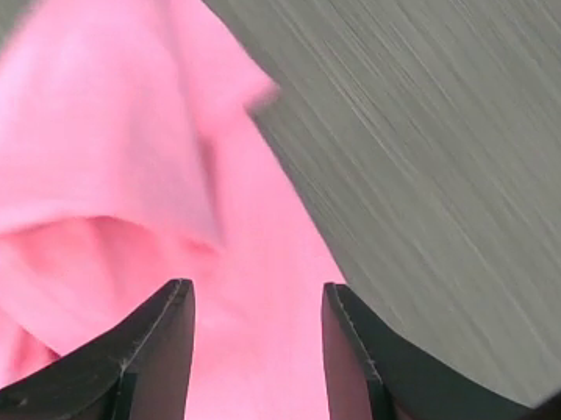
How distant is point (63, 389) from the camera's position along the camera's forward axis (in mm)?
78

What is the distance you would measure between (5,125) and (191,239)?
0.115m

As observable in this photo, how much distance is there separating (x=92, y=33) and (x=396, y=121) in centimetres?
20.2

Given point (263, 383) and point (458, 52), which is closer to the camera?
point (263, 383)

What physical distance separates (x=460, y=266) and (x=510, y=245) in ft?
0.131

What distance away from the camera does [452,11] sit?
43.9 cm

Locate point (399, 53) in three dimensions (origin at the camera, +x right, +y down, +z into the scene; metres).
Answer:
(0.082, -0.108, 0.425)

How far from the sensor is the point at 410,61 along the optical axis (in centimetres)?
42.6

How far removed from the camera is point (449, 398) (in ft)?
0.253

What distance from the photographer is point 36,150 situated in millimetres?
301

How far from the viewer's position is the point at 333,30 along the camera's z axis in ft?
1.374

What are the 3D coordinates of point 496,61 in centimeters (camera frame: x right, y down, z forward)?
(15.3, -10.5, 43.9)

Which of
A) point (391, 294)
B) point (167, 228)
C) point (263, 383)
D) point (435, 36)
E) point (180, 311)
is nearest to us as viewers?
point (180, 311)

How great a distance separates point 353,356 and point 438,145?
0.344 meters

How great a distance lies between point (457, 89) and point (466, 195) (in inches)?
2.96

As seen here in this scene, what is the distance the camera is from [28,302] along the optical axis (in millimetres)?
312

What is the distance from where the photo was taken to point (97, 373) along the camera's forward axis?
85mm

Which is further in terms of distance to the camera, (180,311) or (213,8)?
(213,8)

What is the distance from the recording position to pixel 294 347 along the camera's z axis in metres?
0.357

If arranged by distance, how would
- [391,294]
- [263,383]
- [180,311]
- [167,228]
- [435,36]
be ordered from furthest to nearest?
[435,36], [391,294], [263,383], [167,228], [180,311]

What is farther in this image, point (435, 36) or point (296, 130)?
point (435, 36)

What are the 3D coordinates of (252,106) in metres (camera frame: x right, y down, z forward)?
(-0.018, -0.067, 0.399)

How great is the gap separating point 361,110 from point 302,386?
0.184m
